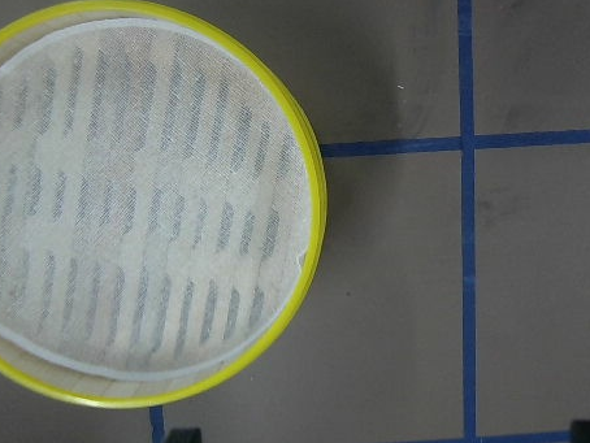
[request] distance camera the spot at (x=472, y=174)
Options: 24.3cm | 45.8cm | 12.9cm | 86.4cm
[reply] 45.8cm
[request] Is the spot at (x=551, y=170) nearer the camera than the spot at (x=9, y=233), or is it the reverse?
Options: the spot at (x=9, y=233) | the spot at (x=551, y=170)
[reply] the spot at (x=9, y=233)
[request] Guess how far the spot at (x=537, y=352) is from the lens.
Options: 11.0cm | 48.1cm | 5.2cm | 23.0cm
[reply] 48.1cm
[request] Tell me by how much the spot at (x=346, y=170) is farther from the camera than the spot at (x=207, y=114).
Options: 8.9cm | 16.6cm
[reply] 8.9cm
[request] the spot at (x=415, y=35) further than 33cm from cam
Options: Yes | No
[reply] Yes
